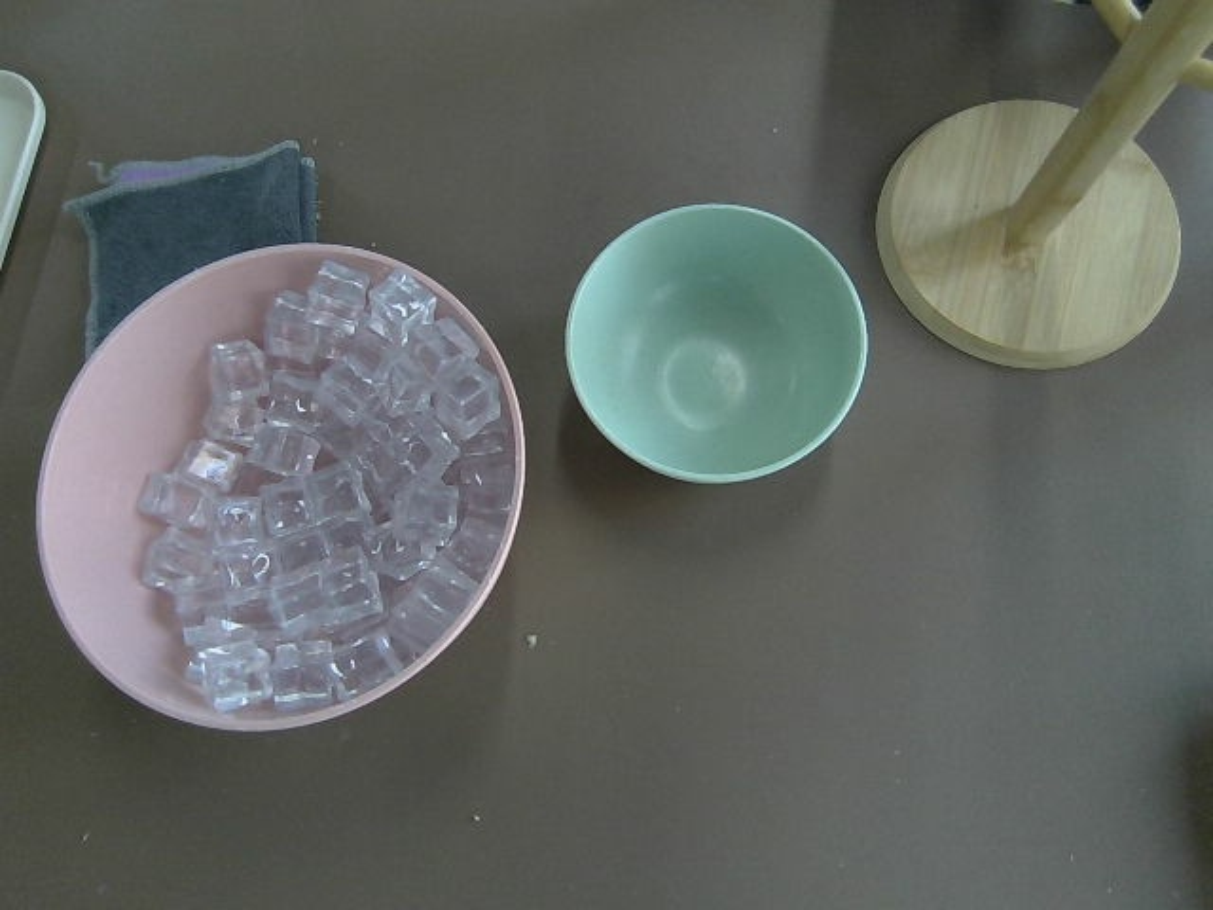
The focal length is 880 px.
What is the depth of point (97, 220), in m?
0.487
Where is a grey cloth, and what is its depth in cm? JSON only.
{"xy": [190, 217], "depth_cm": 48.5}
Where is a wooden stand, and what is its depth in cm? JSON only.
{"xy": [1033, 237], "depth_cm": 43.8}
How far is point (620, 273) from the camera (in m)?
0.418
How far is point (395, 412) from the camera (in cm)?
38.3
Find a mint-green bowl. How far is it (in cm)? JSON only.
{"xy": [717, 359], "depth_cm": 43.9}
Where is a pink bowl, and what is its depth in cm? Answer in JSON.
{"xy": [84, 473], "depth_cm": 37.1}
